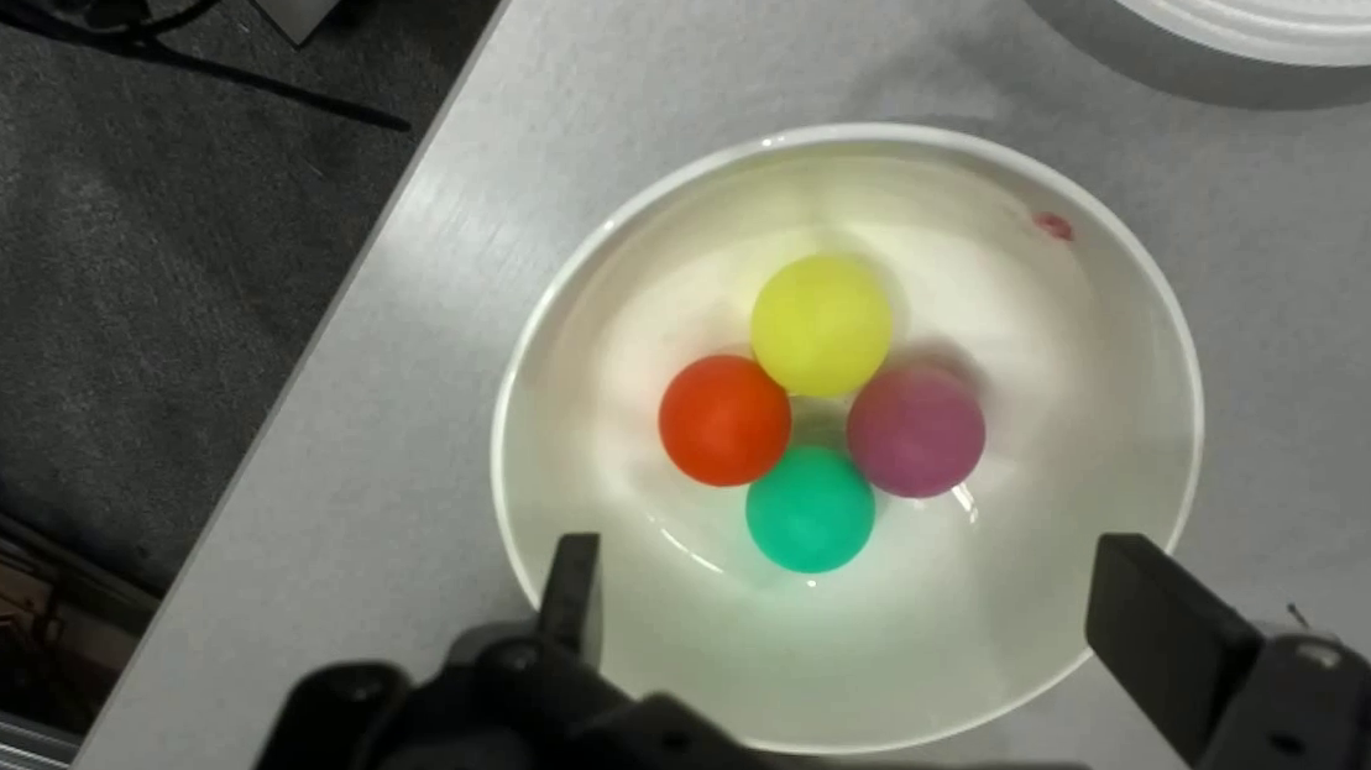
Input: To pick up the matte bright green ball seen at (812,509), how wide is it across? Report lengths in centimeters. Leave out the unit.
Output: 3.8
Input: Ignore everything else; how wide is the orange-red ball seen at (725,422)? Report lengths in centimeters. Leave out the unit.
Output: 3.9
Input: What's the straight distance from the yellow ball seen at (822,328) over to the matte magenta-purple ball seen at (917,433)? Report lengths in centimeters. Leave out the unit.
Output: 4.2
